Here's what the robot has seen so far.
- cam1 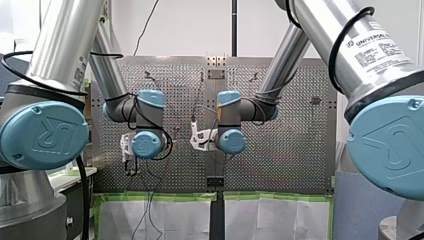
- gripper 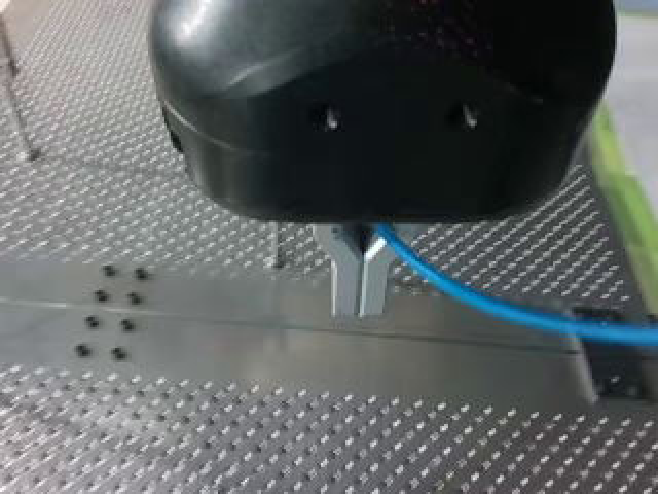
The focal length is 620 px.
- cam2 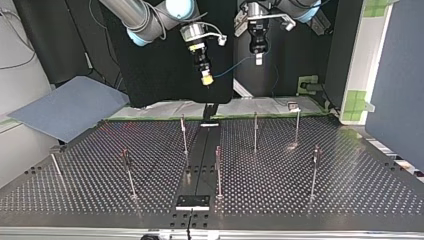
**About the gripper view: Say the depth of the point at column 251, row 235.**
64.3 centimetres

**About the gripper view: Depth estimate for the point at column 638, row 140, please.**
82.2 centimetres

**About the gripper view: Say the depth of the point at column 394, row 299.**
60.6 centimetres

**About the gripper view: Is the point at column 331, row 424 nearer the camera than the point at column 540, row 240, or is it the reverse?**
the point at column 331, row 424

